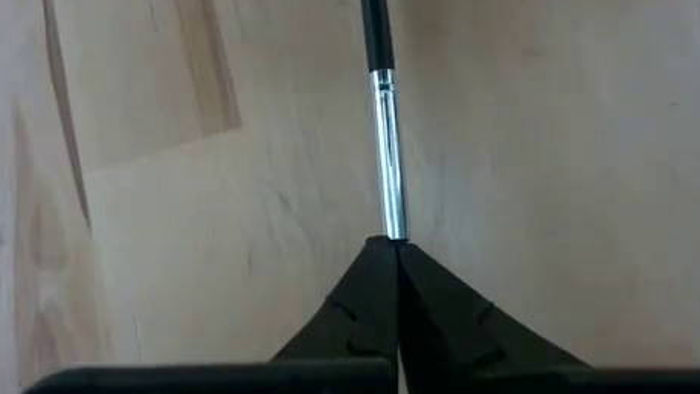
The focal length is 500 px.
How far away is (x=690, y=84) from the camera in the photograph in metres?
0.12

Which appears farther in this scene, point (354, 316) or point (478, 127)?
point (478, 127)

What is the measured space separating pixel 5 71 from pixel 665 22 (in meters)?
0.18

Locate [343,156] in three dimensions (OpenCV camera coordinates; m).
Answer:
(-0.002, -0.010, 0.125)

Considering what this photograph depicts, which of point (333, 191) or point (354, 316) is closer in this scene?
point (354, 316)

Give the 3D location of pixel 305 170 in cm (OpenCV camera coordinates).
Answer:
(-1.1, -0.7, 12.5)

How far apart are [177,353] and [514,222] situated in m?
0.09

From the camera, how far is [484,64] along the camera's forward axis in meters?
0.13

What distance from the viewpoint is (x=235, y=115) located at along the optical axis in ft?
0.42

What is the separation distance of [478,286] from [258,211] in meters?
0.06

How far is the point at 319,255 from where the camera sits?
122 mm

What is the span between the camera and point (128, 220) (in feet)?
0.41

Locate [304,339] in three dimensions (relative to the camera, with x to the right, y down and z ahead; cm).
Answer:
(-0.6, 1.9, 6.5)

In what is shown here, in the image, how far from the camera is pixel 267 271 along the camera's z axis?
12.2 cm

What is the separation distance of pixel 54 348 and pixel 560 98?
0.460 feet

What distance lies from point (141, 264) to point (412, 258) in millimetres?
70

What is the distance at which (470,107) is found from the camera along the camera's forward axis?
126 mm

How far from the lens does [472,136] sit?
4.91 inches

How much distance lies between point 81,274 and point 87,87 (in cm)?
4.9

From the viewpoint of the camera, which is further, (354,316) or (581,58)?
(581,58)

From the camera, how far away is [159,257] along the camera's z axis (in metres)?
0.12
